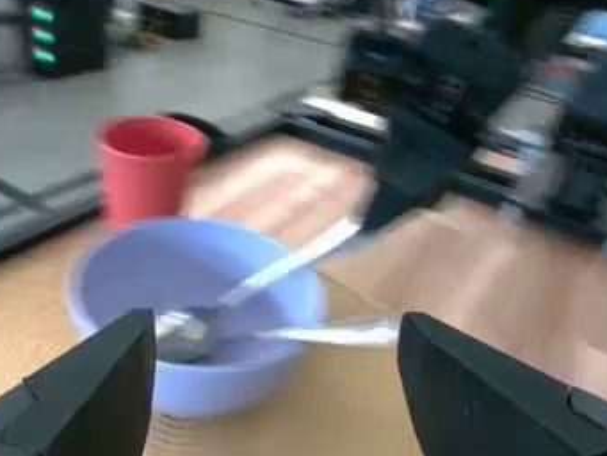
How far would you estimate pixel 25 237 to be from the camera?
475 millimetres

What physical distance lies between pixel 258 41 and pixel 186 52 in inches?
35.91

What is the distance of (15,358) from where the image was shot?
0.368m

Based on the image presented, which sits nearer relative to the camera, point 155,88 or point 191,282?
point 191,282

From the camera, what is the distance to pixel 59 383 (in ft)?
0.228

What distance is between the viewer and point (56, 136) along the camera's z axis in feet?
8.610

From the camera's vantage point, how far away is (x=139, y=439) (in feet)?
0.294

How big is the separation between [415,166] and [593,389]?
0.242m

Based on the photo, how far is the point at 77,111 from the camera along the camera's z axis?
115.83 inches

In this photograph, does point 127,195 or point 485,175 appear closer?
point 127,195

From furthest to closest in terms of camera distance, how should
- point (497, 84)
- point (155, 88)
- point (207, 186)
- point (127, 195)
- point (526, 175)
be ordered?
point (155, 88) > point (526, 175) > point (207, 186) > point (127, 195) > point (497, 84)

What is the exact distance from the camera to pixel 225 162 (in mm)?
713

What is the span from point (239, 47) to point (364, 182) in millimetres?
4331

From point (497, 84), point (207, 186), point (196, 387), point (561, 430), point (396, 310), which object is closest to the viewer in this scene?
point (561, 430)

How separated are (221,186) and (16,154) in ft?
6.877

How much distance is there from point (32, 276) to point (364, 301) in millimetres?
279

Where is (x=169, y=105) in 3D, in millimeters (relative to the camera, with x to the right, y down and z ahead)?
(-773, -700, 3264)

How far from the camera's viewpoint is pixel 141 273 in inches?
15.39

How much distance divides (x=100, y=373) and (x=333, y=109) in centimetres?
85.6

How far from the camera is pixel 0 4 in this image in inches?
135.17

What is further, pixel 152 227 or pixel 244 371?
pixel 152 227

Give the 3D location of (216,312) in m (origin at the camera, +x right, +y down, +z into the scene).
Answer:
(-0.063, 0.060, 0.407)

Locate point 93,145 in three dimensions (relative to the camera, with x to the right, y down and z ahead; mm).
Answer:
(-986, -388, 2612)
